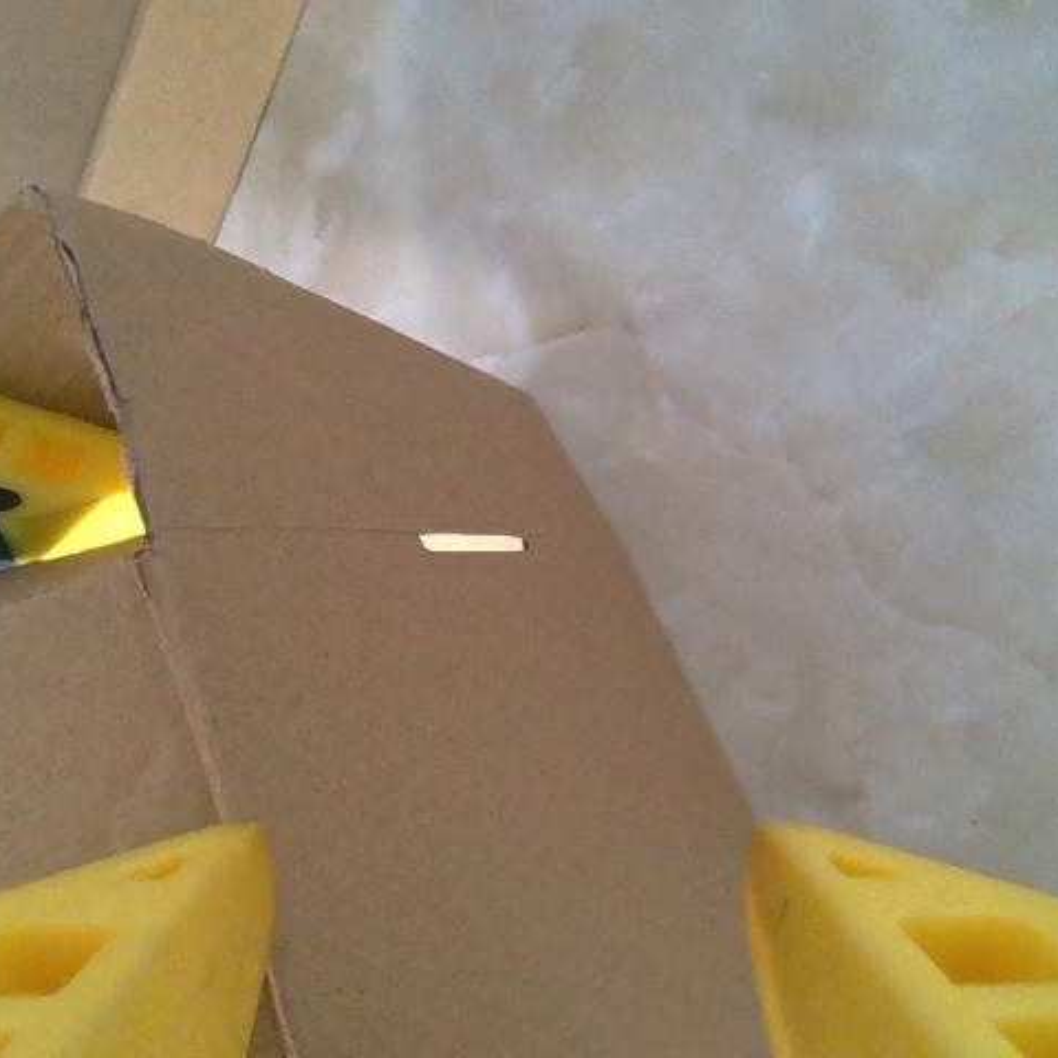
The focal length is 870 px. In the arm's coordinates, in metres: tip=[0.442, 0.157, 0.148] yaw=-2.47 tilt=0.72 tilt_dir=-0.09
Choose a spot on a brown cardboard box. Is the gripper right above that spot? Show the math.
Brown cardboard box: at (468, 739)
Spot straight below the gripper: (813, 693)
Offset right in the image ~ -0.024 m
Offset up in the image ~ 0.006 m, ignoring height (the point only appears below the landing spot because of the viewpoint)
Image right, in the arm's axes = (cos(yaw), sin(yaw)) = (cos(-2.47), sin(-2.47)) = (-0.783, -0.622)
Image up, in the arm's axes = (-sin(yaw), cos(yaw)) = (0.622, -0.783)
Move = offset right * image right + offset up * image up = -0.024 * (-0.783, -0.622) + 0.006 * (0.622, -0.783) = (0.023, 0.010) m
Target = tip + move = (0.442, 0.157) + (0.023, 0.010) = (0.465, 0.167) m
Length of the move = sqrt(0.023**2 + 0.010**2) = 0.025 m
Lined up (within 0.02 m)? 0.025 >= 0.02, so no
